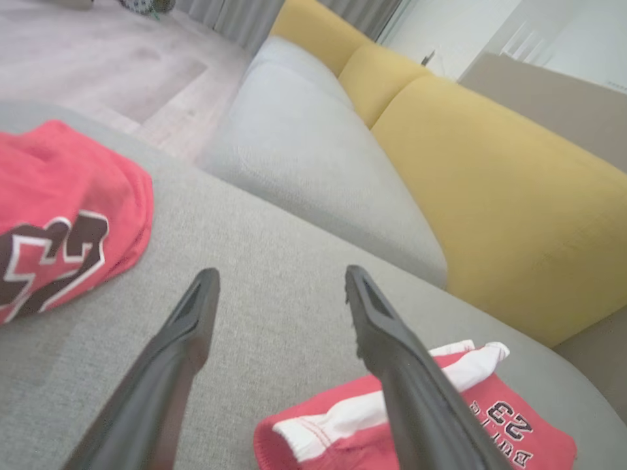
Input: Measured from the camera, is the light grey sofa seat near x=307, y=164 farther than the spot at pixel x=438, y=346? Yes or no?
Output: Yes.
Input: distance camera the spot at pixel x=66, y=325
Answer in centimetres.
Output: 15.9 cm.
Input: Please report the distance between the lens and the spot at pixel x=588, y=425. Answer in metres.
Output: 0.437 m.
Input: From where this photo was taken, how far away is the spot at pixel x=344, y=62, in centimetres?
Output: 252.6 cm.
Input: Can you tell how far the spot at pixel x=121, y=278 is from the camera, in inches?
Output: 7.8 in.
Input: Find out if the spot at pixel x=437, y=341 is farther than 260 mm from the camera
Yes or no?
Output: Yes.
